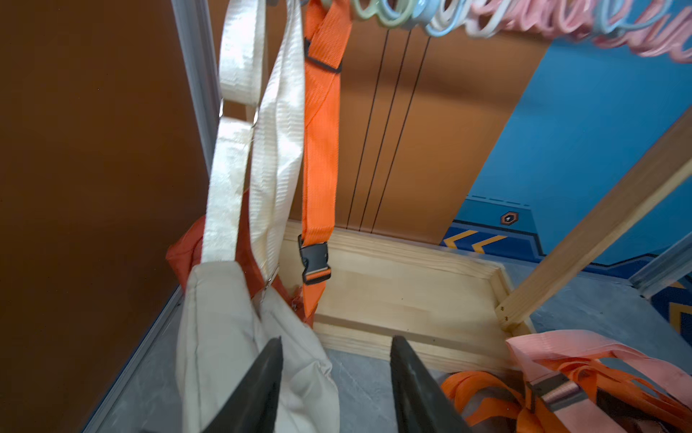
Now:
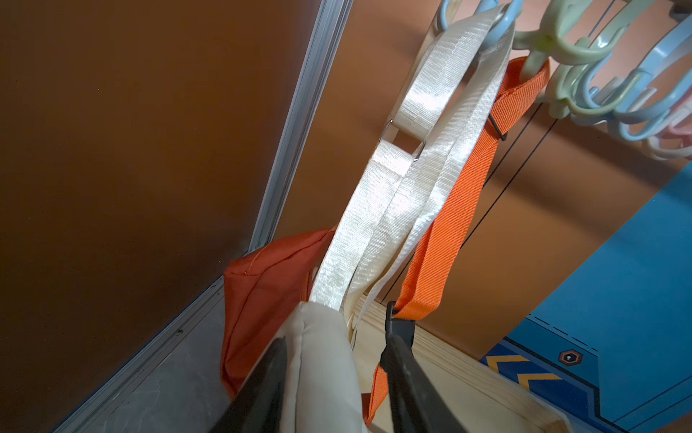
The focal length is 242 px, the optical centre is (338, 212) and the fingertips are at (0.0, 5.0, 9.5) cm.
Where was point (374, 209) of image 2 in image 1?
[235, 175]
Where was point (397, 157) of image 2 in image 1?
[236, 127]
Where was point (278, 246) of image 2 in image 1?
[197, 225]
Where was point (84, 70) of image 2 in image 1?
out of view
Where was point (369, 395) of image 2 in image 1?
[302, 302]
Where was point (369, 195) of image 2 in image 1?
[227, 166]
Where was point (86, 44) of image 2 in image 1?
out of view
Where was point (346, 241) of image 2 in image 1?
[221, 209]
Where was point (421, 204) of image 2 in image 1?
[274, 158]
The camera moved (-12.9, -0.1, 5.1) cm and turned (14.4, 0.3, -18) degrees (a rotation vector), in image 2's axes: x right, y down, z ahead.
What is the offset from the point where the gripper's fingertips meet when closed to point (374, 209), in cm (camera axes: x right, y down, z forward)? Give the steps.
Same point in image 1: (235, 175)
Lens distortion: small
With the camera's turn undone = (235, 175) rotated by (-14.4, -0.3, 18) degrees = (243, 206)
Disparity in x = 243 - 374 = -131 px
Pixels from centre = 243 - 338 = -95 px
Depth = (focal length * move right - pixels from centre * move ahead) / disparity = (242 * (-12.9) - (-95) * 5.1) / (-131) = (-3121.8 - (-484.5)) / (-131) = -2637.3 / (-131) = 20.1 cm
Right of the camera = (x - centre x) * depth / focal length = (374 - 338) * 20.1 / 242 = 3.0 cm
Down from the camera = (y - centre y) * depth / focal length = (209 - 212) * 20.1 / 242 = -0.2 cm
From the fingertips = (right, down, depth) - fingertips = (3.0, -0.2, 20.1) - (0.0, 5.0, 9.5) = (3.0, -5.2, 10.6) cm
Would closing now pinch that exact spot? no
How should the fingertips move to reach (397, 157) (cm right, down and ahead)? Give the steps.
Same point in image 1: (236, 127)
Lens distortion: small
With the camera's turn undone = (236, 127) rotated by (-14.4, -0.3, 18) degrees = (262, 165)
Disparity in x = 262 - 397 = -135 px
Pixels from centre = 262 - 338 = -76 px
Depth = (focal length * move right - pixels from centre * move ahead) / disparity = (242 * (-12.9) - (-76) * 5.1) / (-135) = (-3121.8 - (-387.6)) / (-135) = -2734.2 / (-135) = 20.3 cm
Right of the camera: about 4.9 cm
Down from the camera: about -4.3 cm
From the fingertips = (right, down, depth) - fingertips = (4.9, -4.3, 20.3) - (0.0, 5.0, 9.5) = (4.9, -9.3, 10.8) cm
Would closing now pinch that exact spot? no
